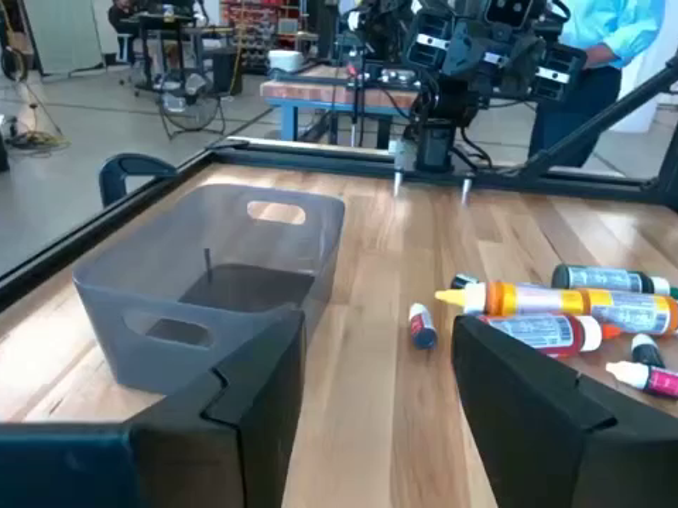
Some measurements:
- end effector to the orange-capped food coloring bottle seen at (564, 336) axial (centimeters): 20.8
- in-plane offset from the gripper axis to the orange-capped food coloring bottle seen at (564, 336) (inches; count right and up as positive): 6.1, -4.7
